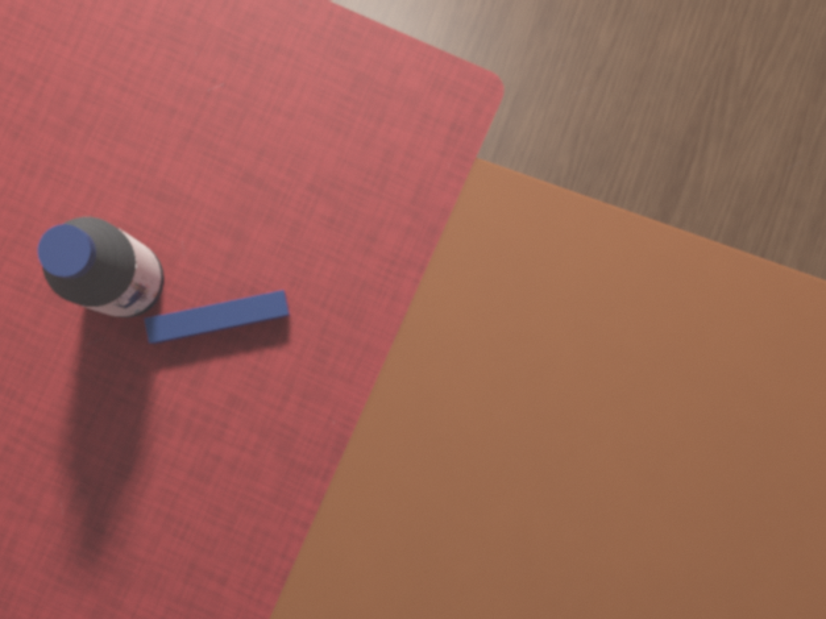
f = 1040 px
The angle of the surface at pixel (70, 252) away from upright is 90 deg.
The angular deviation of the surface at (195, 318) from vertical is 90 deg.
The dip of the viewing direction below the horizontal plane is 85 deg.
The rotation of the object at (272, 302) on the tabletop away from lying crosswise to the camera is 12 deg.
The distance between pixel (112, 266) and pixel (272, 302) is 134 mm.
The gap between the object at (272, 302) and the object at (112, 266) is 6 mm.
